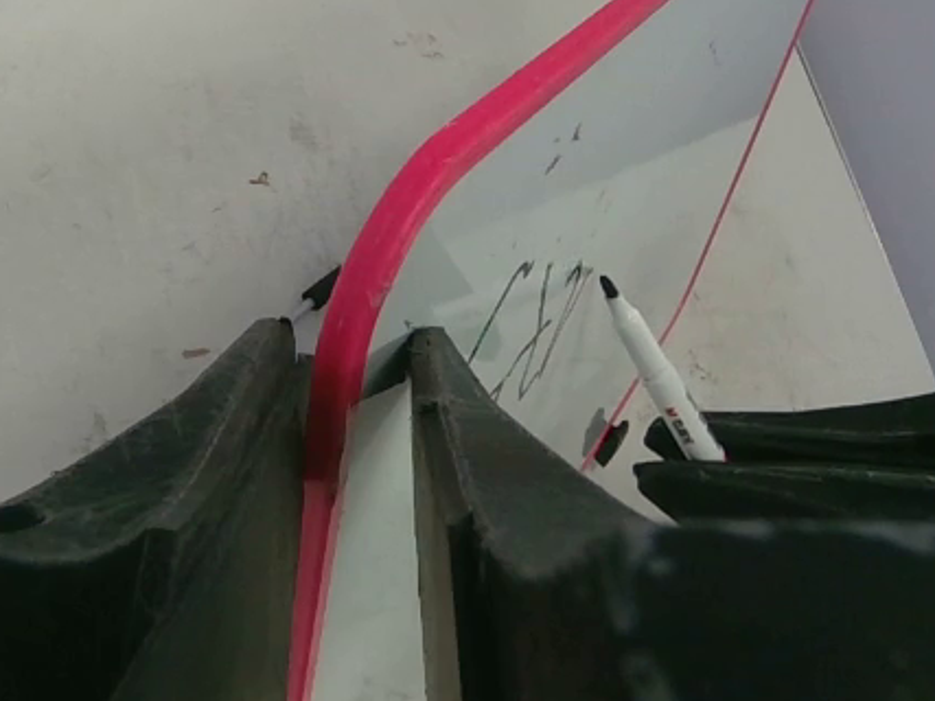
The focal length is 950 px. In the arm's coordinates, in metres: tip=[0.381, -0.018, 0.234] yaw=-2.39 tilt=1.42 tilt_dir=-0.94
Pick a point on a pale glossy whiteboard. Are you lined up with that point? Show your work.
Pale glossy whiteboard: at (548, 178)
Going straight down, the gripper lands at: (352, 342)
Gap right in the picture ≈ 0.033 m
Gap up in the picture ≈ 0.036 m
Picture right, in the arm's axes = (cos(yaw), sin(yaw)) = (cos(-2.39), sin(-2.39)) = (-0.731, -0.683)
Picture up, in the arm's axes = (-sin(yaw), cos(yaw)) = (0.683, -0.731)
Move = gap right · picture right + gap up · picture up = 0.033 · (-0.731, -0.683) + 0.036 · (0.683, -0.731) = (0.000, -0.049) m
New position = tip + move = (0.381, -0.018) + (0.000, -0.049) = (0.381, -0.067) m
Distance to move = √(0.000² + (-0.049)²) = 0.049 m
Lined up (within 0.02 m)? 0.049 ≥ 0.02, so no
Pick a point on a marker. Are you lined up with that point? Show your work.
Marker: at (701, 441)
Going straight down, the gripper lands at: (352, 342)
Gap right in the picture ≈ 0.163 m
Gap up in the picture ≈ 0.024 m (as if seen from straight overhead; perspective puts the point's pixel below the landing spot)
Picture right, in the arm's axes = (cos(yaw), sin(yaw)) = (cos(-2.39), sin(-2.39)) = (-0.731, -0.683)
Picture up, in the arm's axes = (-sin(yaw), cos(yaw)) = (0.683, -0.731)
Move = gap right · picture right + gap up · picture up = 0.163 · (-0.731, -0.683) + 0.024 · (0.683, -0.731) = (-0.103, -0.129) m
New position = tip + move = (0.381, -0.018) + (-0.103, -0.129) = (0.278, -0.147) m
Distance to move = √((-0.103)² + (-0.129)²) = 0.165 m
Lined up (within 0.02 m)? 0.165 ≥ 0.02, so no
